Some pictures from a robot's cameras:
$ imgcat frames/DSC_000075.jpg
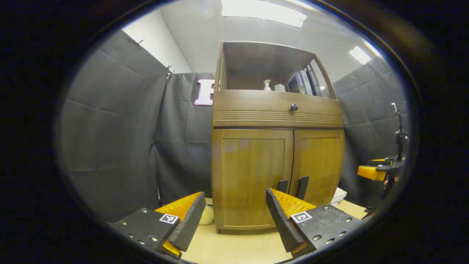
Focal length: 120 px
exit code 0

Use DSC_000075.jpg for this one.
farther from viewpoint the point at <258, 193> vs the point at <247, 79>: The point at <247, 79>.
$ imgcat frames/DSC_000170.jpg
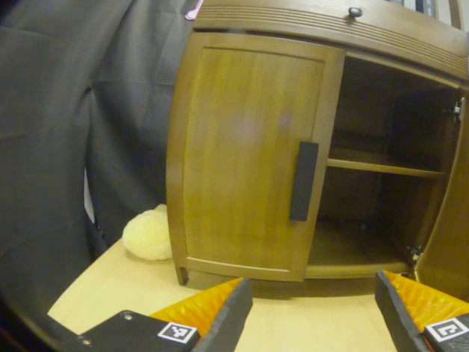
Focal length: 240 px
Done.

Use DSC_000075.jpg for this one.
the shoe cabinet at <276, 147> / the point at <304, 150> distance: 11.7 cm.
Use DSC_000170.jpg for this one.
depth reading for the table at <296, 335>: 40.6 cm.
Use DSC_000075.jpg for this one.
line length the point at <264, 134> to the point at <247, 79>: 69.6 cm.
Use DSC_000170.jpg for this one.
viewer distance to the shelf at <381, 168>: 40.2 cm.
